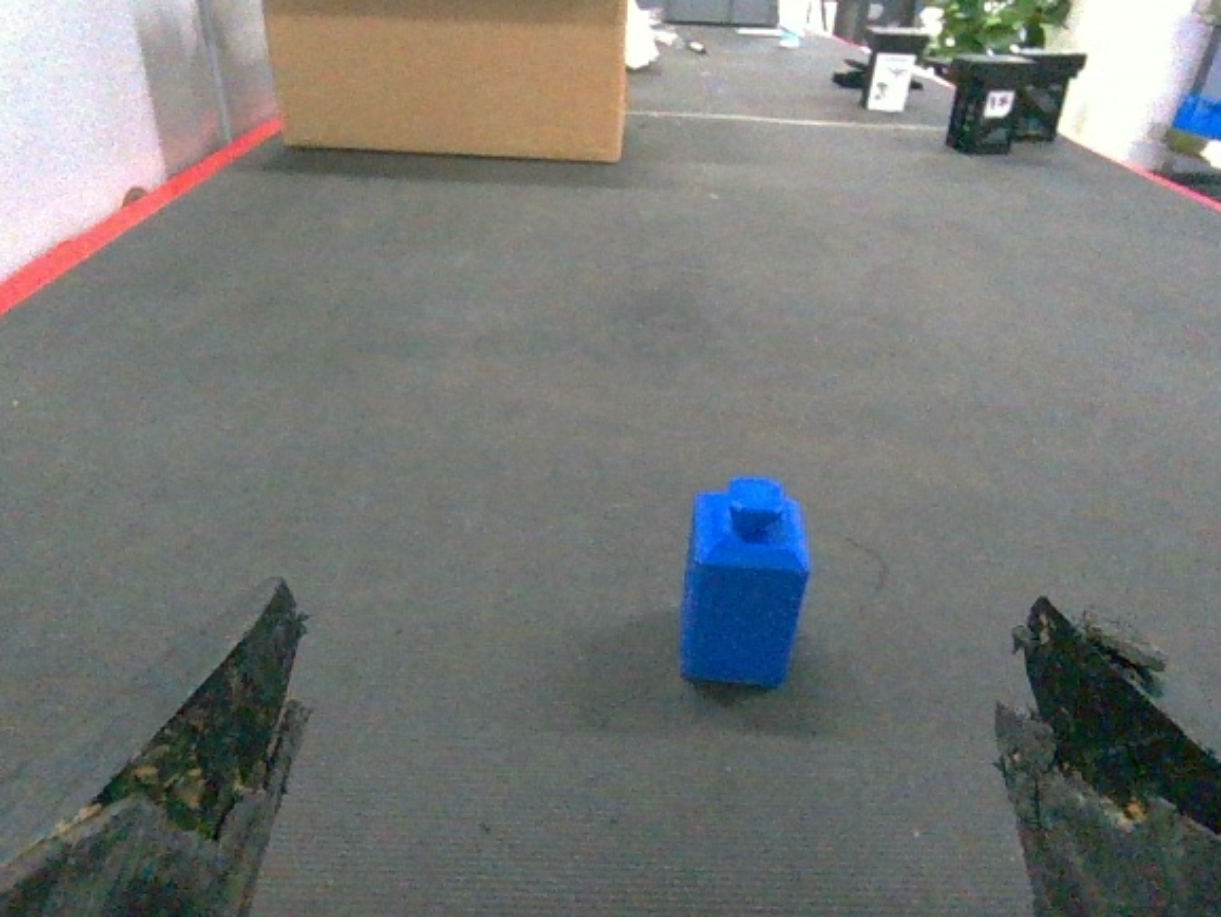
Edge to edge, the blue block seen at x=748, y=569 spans 5 centimetres.
